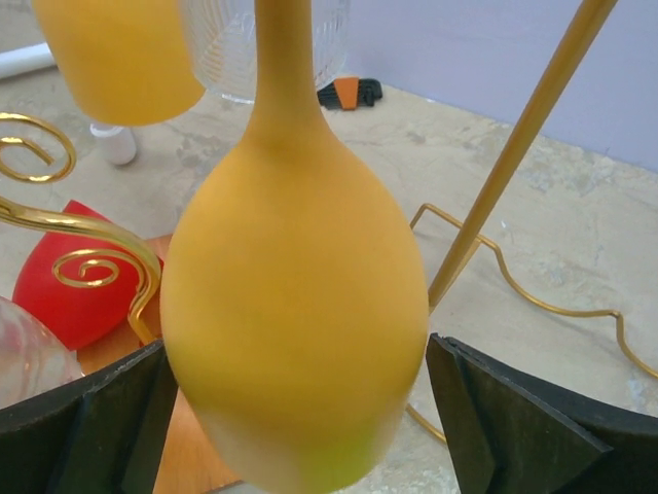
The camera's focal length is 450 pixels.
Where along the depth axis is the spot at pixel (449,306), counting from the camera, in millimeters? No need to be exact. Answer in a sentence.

The spot at pixel (449,306) lies at roughly 387 mm from the camera.

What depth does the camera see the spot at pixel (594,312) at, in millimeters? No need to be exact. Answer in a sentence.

The spot at pixel (594,312) has a depth from the camera of 371 mm.

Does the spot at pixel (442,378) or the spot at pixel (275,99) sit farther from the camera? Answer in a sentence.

Given the spot at pixel (442,378) and the spot at pixel (275,99), the farther one from the lens is the spot at pixel (442,378).

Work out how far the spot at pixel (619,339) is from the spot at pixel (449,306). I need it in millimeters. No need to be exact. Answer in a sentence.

The estimated distance from the spot at pixel (449,306) to the spot at pixel (619,339) is 129 mm.

